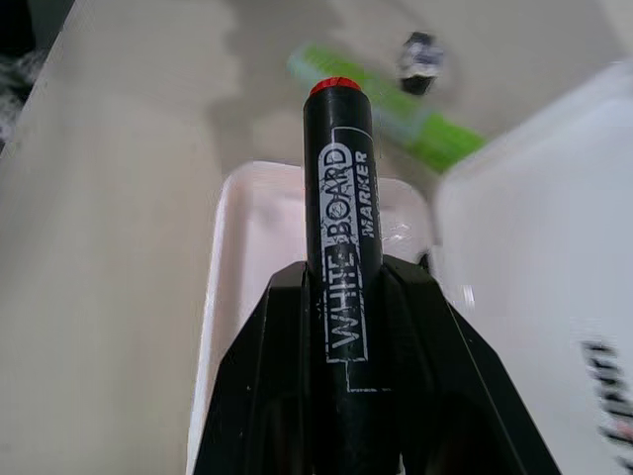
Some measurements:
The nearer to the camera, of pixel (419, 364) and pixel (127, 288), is pixel (419, 364).
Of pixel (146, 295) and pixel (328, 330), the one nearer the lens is pixel (328, 330).
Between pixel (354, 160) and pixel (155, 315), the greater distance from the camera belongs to pixel (155, 315).
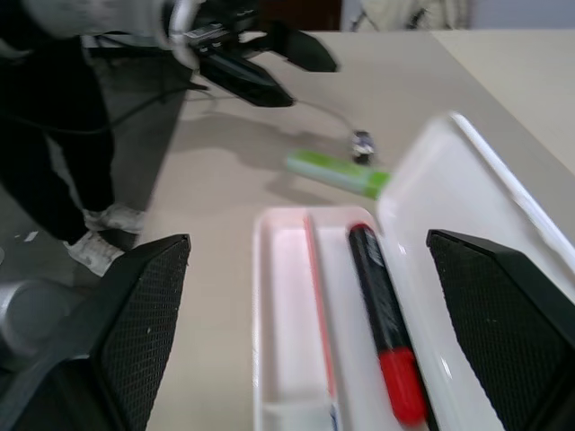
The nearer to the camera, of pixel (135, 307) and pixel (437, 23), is pixel (135, 307).
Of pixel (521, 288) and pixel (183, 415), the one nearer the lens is pixel (521, 288).
